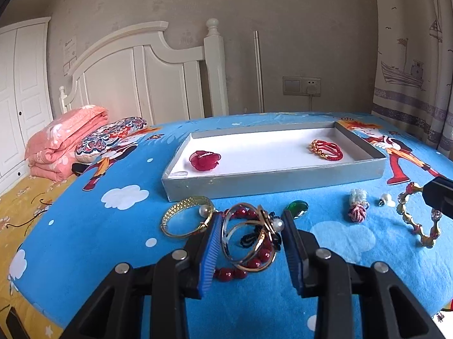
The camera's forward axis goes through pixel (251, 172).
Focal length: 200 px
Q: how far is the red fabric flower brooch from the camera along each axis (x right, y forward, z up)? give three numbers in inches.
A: (-2.8, 10.9, 0.5)
